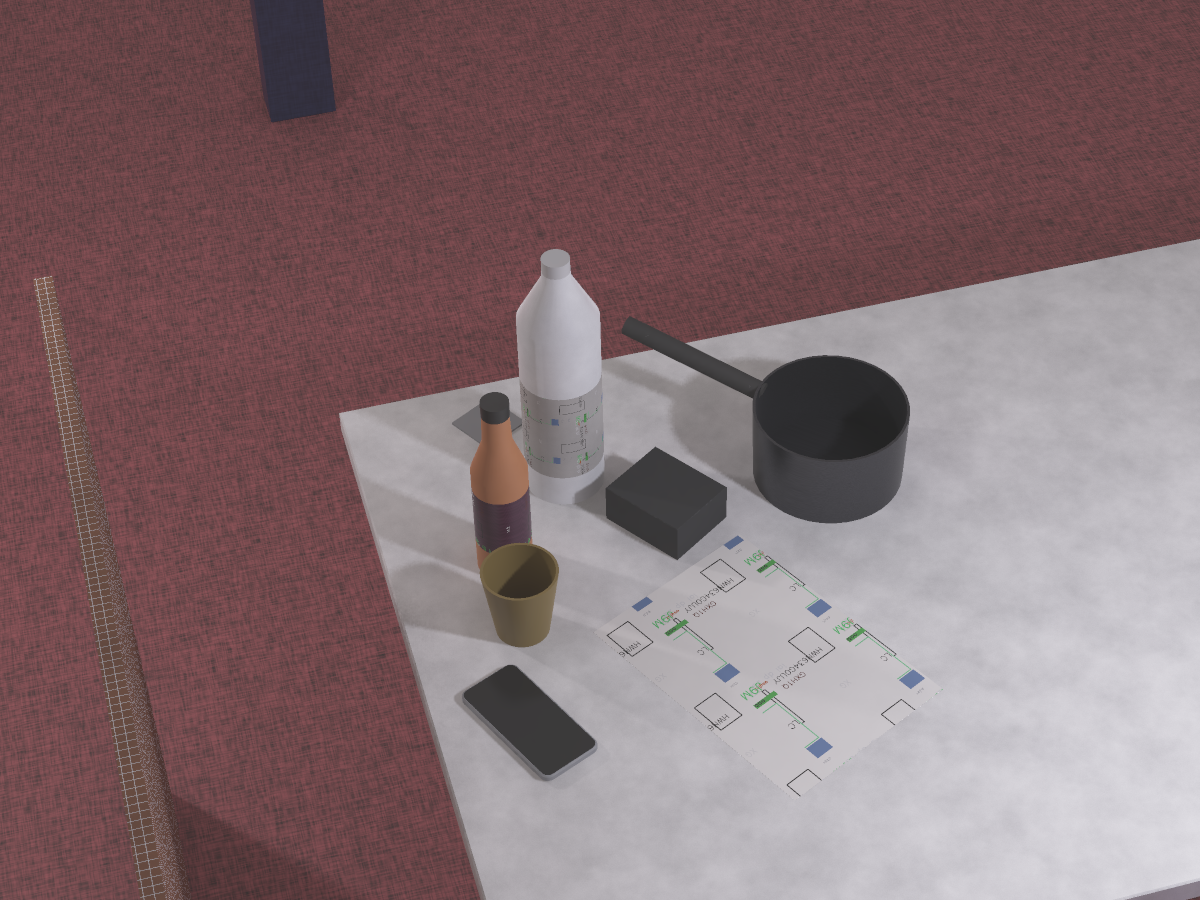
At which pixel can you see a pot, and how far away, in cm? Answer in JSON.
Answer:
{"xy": [813, 426], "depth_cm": 274.2}

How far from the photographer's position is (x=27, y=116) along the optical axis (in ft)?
13.920

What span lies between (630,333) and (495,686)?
454 millimetres

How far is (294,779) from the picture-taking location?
10.402 feet

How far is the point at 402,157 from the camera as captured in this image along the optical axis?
4134mm

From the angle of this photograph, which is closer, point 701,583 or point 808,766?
point 808,766

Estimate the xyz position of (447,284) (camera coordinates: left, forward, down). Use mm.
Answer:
(243, 3889, -264)

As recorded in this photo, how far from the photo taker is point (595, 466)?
2650 millimetres

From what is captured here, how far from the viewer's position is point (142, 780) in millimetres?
2068

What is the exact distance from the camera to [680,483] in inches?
103.11

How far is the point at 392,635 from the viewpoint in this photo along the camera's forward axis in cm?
334.8

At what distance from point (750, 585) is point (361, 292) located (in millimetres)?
1467

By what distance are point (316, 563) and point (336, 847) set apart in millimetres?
502

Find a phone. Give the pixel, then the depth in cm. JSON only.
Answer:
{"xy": [529, 722], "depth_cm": 243.4}

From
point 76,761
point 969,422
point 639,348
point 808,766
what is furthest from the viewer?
point 639,348

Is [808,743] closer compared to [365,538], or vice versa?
[808,743]

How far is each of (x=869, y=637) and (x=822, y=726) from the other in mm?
130

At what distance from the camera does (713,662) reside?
2.496m

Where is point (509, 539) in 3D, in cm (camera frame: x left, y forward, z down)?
(9.4, 254.3, 9.3)
